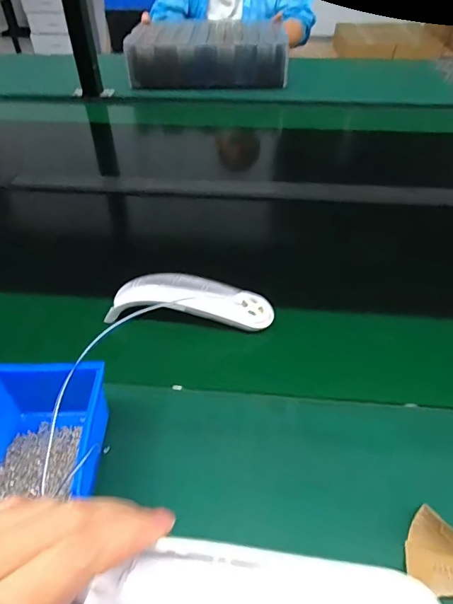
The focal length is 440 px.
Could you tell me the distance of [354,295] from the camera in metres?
1.155

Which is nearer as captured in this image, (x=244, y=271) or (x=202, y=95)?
(x=202, y=95)

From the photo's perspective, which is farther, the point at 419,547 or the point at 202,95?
the point at 202,95

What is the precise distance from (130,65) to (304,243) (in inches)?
24.56

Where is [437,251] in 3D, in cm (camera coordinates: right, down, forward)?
(49.0, -11.8, 101.3)

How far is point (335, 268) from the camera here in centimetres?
117.6

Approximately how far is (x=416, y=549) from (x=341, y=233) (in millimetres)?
906

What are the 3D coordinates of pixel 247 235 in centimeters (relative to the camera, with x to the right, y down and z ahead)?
(6.0, -19.0, 125.0)

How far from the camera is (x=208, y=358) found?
538 millimetres

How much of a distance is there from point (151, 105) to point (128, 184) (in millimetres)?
214

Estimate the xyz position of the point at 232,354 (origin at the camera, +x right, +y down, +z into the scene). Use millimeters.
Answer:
(8, 66, 545)

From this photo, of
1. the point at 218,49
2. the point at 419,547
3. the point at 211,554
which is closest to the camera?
the point at 211,554

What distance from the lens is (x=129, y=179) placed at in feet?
3.904

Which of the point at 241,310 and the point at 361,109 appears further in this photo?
the point at 361,109

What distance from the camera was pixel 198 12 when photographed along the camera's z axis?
145.4cm

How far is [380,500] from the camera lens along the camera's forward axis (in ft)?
1.360

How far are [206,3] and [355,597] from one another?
170.1 centimetres

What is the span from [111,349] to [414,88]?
101.1 centimetres

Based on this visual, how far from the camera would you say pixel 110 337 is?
0.477 meters

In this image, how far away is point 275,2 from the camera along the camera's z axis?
54.75 inches

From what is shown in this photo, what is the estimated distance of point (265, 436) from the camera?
0.424 m

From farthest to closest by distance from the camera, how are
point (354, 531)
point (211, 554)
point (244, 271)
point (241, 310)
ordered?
point (244, 271) → point (241, 310) → point (354, 531) → point (211, 554)

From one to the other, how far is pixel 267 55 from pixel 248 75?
0.197 feet
